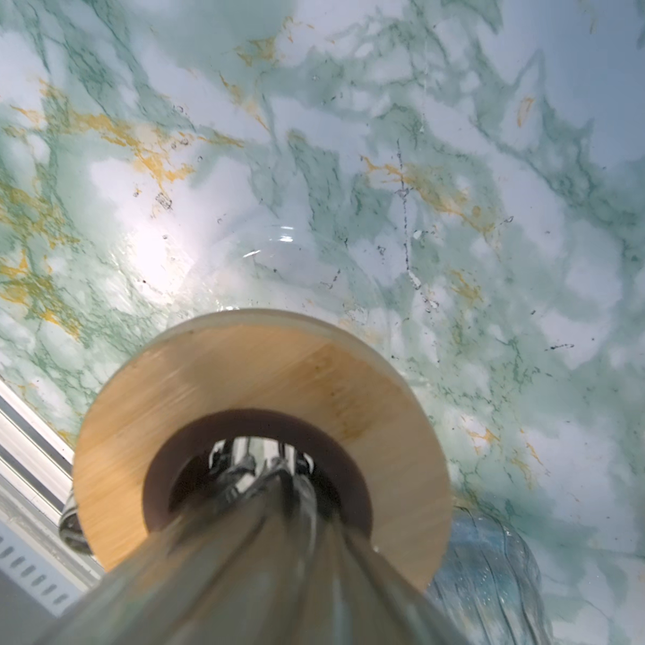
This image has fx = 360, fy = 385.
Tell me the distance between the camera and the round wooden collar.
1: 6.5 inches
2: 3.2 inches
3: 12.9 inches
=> 2
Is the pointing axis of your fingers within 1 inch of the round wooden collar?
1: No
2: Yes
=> 1
